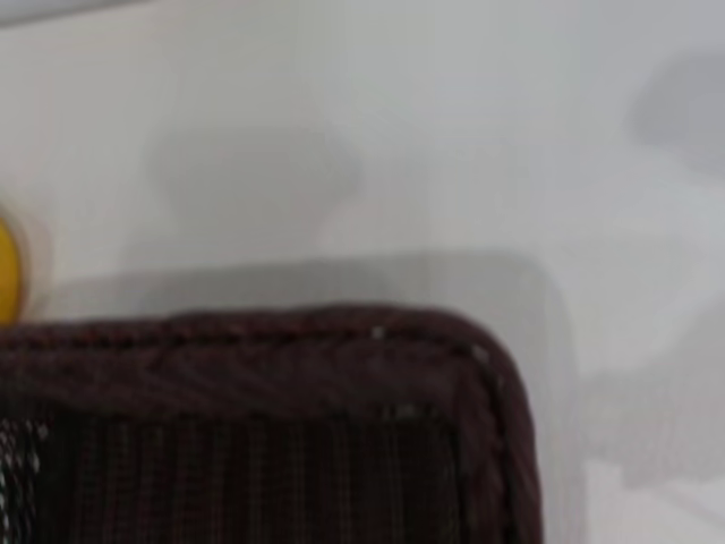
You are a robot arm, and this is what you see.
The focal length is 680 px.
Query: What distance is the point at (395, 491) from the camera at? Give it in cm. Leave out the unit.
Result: 28.1
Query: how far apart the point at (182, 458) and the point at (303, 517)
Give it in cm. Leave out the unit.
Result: 5.9
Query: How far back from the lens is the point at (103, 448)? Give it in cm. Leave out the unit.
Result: 30.8
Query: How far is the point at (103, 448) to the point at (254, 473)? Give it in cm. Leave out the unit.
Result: 7.1
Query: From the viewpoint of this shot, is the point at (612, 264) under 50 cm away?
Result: Yes
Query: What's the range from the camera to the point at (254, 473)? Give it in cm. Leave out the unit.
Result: 29.4
